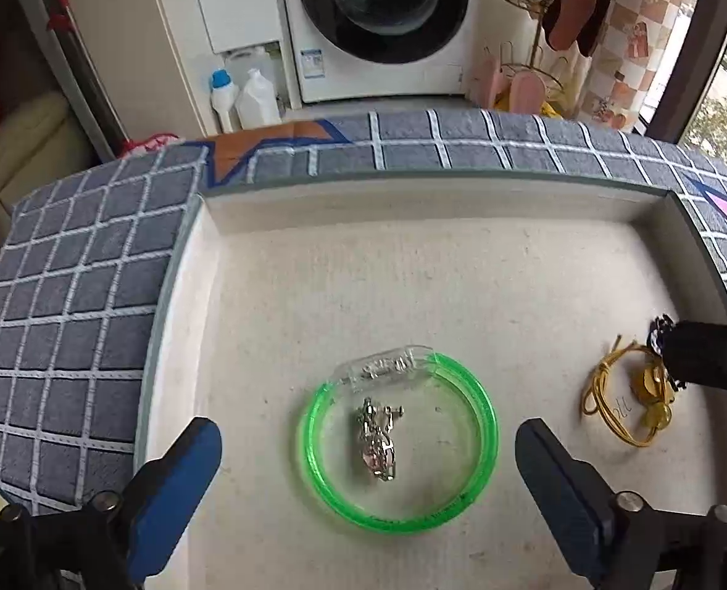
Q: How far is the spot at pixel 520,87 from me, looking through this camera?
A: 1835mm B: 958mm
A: B
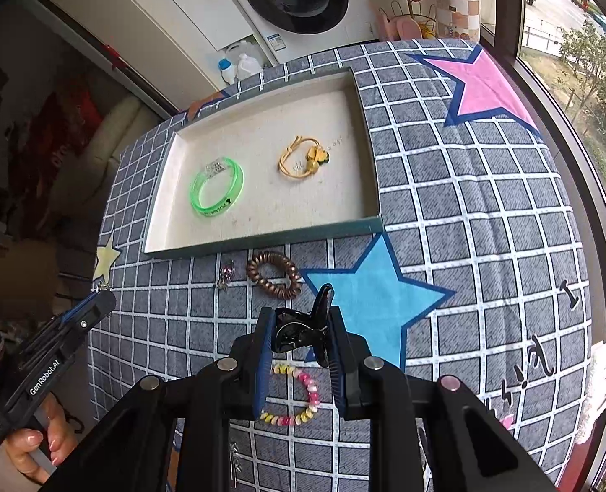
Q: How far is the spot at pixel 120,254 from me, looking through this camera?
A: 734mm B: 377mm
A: B
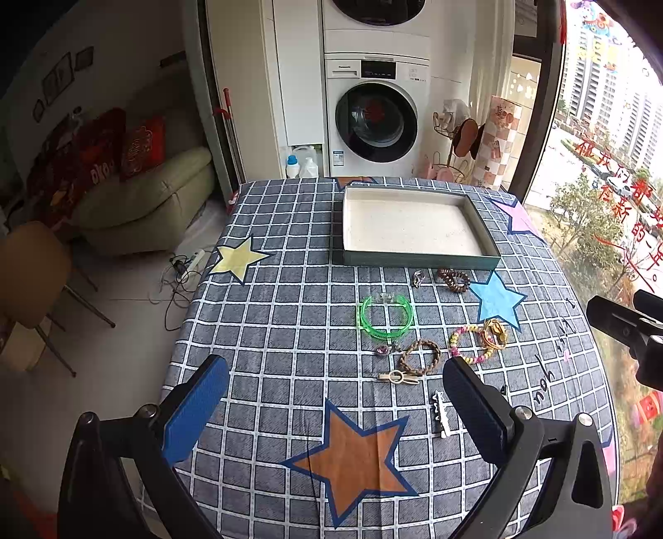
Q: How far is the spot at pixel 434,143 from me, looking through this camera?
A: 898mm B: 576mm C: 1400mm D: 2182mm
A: C
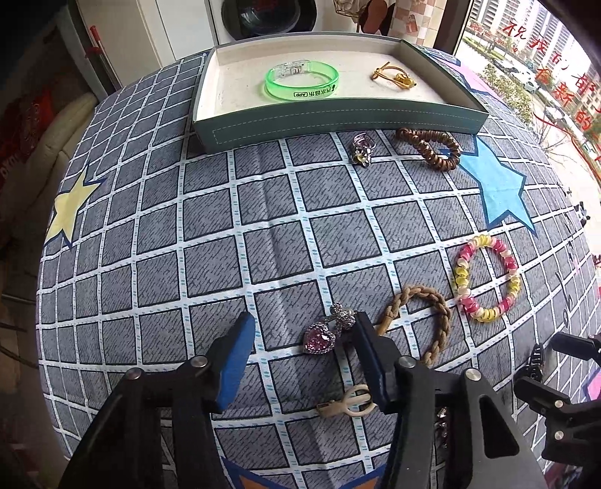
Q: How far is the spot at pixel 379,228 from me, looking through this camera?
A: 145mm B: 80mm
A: A
